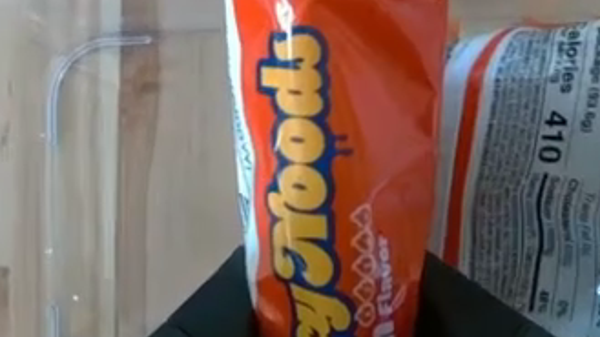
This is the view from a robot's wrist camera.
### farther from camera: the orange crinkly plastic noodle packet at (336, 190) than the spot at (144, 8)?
No

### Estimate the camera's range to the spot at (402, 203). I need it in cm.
About 7.7cm

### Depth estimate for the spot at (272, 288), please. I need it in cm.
About 7.8cm

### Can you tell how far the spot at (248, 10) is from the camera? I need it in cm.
About 7.4cm

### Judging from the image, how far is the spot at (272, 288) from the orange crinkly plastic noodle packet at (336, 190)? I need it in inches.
About 0.6in

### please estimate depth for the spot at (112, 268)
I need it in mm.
About 225mm

